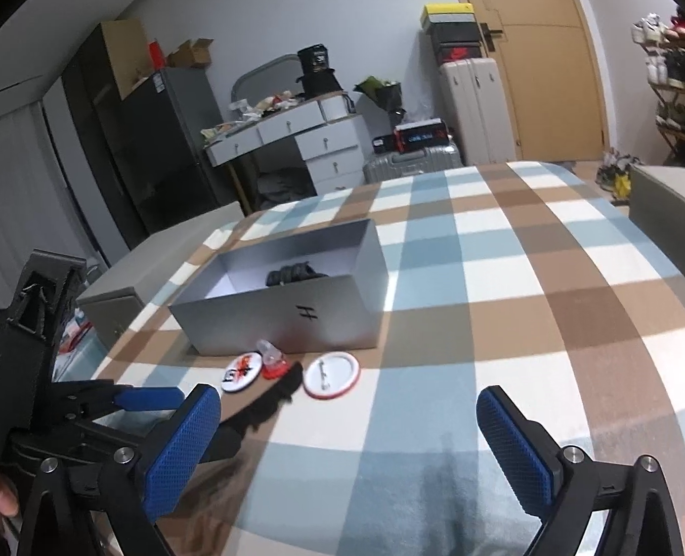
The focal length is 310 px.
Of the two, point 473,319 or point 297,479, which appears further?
point 473,319

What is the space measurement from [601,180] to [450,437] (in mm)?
1796

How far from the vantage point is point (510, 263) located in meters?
0.254

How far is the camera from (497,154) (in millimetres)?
1378

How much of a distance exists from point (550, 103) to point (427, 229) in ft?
6.687

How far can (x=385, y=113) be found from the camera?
178.8cm

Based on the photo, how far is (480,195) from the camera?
16.15 inches

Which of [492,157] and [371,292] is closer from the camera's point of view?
[371,292]

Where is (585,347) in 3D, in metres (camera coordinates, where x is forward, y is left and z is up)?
(0.152, -0.156, -0.042)

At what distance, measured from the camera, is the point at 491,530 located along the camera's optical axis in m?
0.091

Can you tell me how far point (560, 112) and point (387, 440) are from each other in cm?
231.7

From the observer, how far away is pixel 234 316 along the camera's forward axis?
23.5cm

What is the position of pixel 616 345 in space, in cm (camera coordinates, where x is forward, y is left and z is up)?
(14.0, -17.8, -4.1)

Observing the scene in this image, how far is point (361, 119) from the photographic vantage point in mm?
1729

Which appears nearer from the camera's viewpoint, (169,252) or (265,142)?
(169,252)

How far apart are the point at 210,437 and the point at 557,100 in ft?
7.781

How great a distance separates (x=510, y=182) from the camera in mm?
427

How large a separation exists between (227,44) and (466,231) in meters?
2.395

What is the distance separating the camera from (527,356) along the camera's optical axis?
16.7 centimetres

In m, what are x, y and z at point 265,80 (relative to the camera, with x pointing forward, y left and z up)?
(1.790, 0.534, 1.365)

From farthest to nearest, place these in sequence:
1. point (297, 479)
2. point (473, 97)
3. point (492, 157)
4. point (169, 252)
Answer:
point (492, 157), point (473, 97), point (169, 252), point (297, 479)

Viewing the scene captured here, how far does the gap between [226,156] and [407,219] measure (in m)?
1.729

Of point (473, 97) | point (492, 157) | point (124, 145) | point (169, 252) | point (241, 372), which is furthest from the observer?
point (124, 145)
